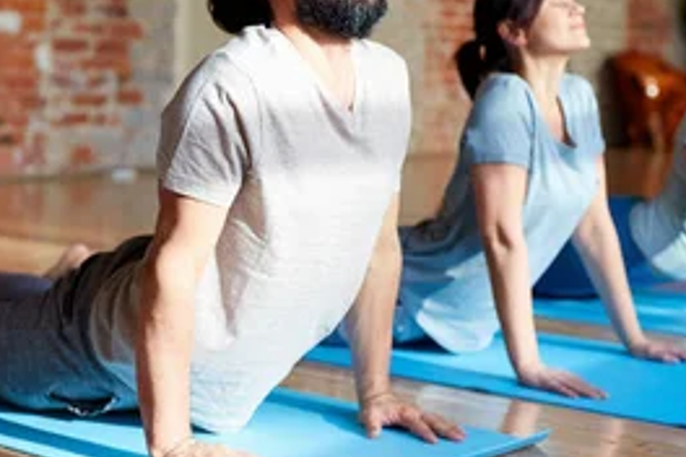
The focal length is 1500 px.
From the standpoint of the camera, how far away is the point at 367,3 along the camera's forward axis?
224 centimetres

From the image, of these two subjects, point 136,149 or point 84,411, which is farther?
point 136,149

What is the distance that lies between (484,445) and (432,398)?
1.58ft

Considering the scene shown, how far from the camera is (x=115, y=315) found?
236 cm

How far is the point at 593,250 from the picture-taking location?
3.16 meters

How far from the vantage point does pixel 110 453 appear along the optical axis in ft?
7.71

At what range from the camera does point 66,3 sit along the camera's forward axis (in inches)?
281

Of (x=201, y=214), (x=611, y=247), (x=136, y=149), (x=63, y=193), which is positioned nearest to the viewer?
(x=201, y=214)

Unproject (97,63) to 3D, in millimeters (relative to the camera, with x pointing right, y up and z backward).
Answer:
(-1216, 816, -7343)

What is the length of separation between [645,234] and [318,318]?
6.16 feet

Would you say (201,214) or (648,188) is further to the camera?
(648,188)

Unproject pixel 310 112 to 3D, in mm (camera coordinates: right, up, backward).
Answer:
(-48, 172, -2221)

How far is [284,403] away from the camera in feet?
8.92

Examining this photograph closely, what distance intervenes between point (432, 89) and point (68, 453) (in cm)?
758

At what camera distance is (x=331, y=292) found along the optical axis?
2336mm

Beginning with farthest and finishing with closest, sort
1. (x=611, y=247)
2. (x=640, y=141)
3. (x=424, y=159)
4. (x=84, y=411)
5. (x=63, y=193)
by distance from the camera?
(x=640, y=141), (x=424, y=159), (x=63, y=193), (x=611, y=247), (x=84, y=411)

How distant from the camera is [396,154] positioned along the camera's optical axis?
2.34 m

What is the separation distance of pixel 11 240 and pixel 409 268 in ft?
6.23

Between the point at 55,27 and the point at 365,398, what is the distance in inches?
195

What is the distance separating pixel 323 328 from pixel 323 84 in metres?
0.42

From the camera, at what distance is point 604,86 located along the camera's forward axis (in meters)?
11.5

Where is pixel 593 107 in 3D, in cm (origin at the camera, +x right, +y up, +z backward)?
(54, 26, -325)

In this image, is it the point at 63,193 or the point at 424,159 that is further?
the point at 424,159
